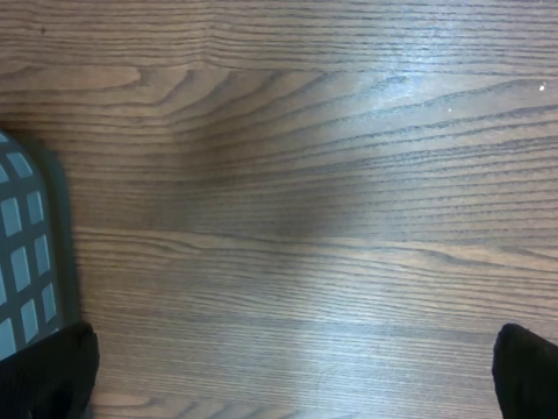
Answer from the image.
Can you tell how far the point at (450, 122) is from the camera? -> 10.1 in.
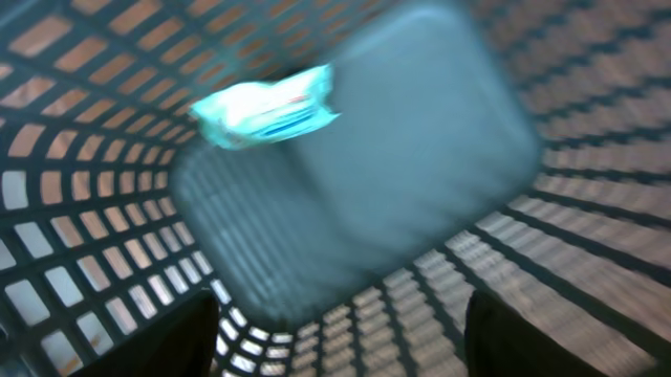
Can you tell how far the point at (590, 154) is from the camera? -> 10.9 in.
